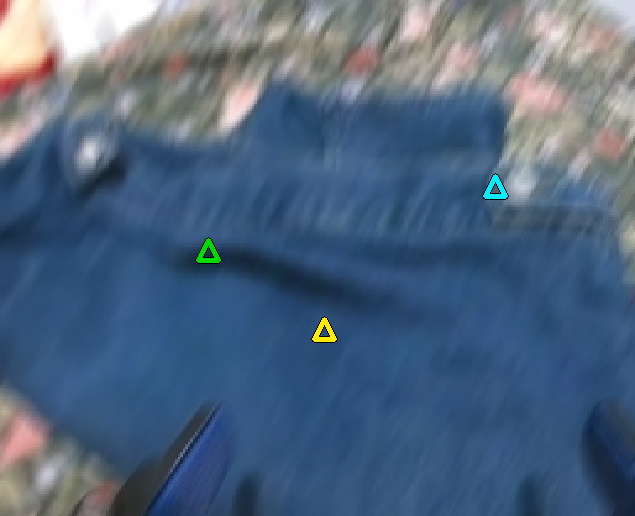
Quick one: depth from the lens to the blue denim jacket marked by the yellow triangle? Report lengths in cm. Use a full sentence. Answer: Relative to the camera, the blue denim jacket marked by the yellow triangle sits at a depth of 24.1 centimeters.
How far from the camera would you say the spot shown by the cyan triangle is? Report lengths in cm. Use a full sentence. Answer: The distance between the lens and the spot shown by the cyan triangle is 24.2 centimeters.
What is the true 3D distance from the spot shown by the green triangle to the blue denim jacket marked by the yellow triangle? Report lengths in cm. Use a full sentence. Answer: The segment joining the spot shown by the green triangle and the blue denim jacket marked by the yellow triangle has a length of 8.8 centimeters.
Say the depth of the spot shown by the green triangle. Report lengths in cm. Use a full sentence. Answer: The spot shown by the green triangle appears at a camera distance of 27.6 centimeters.
